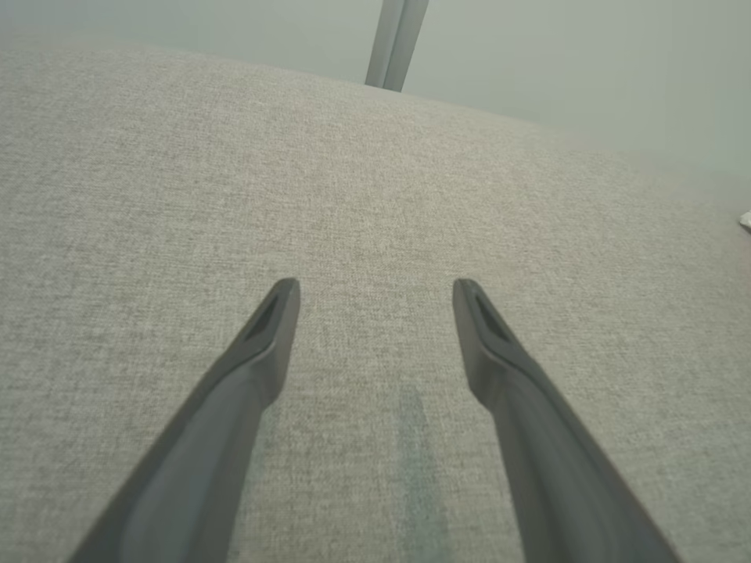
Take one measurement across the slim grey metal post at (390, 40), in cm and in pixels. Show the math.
True size ~ 6.8 cm
Edge pixels: (375, 37), (414, 46)
Size in pixels = sqrt((414 - 375)**2 + (46 - 37)**2) = 40 px
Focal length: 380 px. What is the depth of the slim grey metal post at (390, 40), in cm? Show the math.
Depth = focal length * true size / size in pixels = 380 * 6.8 / 40 = 64.6 cm
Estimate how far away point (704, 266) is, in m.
0.238
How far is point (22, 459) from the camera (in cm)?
9.4
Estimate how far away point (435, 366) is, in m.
0.140
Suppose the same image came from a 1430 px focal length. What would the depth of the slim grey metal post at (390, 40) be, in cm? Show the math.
Depth = focal length * true size / size in pixels = 1430 * 6.8 / 40 = 243.1 cm
